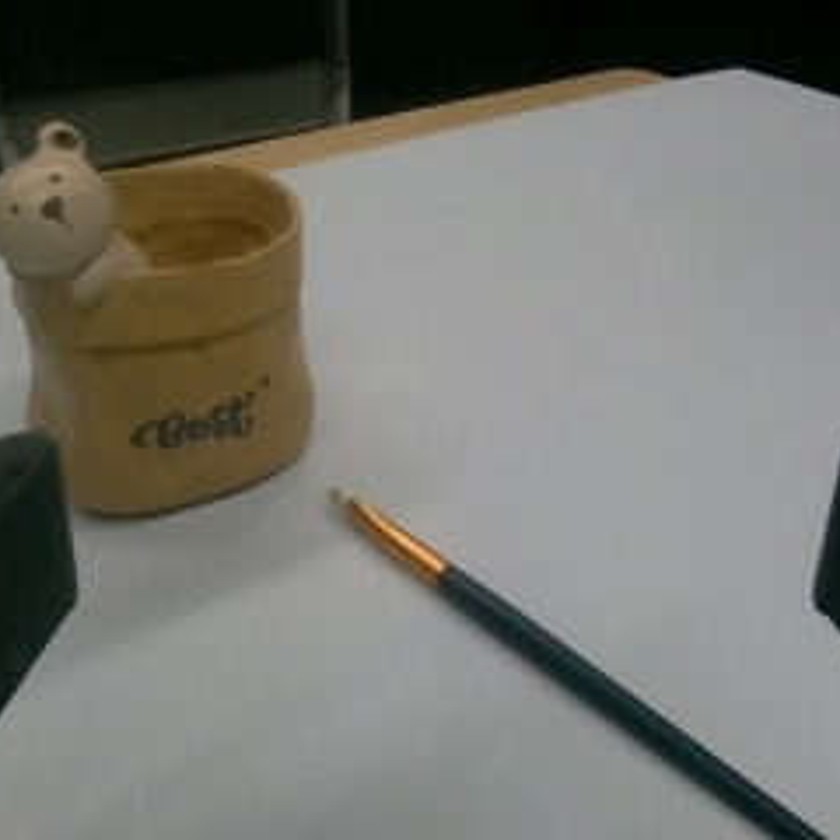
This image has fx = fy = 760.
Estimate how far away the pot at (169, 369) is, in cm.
19.1
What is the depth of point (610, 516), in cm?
21.8
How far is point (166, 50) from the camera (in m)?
1.560
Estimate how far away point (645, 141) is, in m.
0.463
